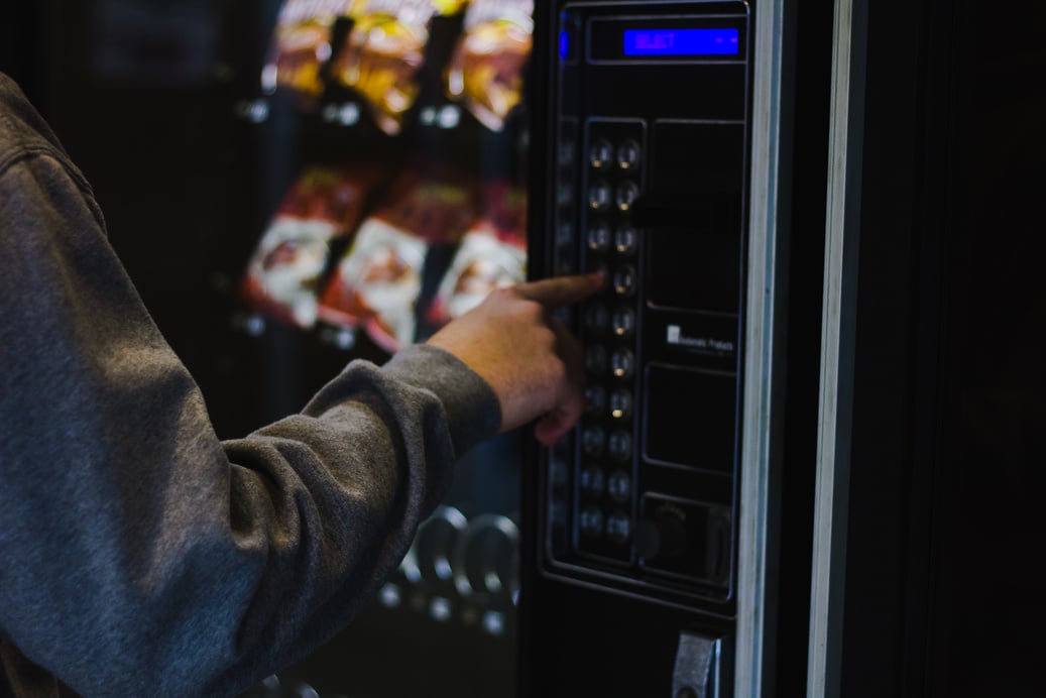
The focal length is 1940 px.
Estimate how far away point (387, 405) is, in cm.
99.3
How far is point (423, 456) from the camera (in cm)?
98.0
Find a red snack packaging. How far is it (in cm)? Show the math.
Pixel: (397, 254)
Edge pixels: (351, 326), (450, 170)
Size in the image = sqrt((450 - 351)**2 + (326 - 170)**2) = 185 px
Real size ~ 16.0 cm
Depth = focal length * real size / size in the image = 1940 * 16.0 / 185 = 167.8 cm
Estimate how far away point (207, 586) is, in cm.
87.0
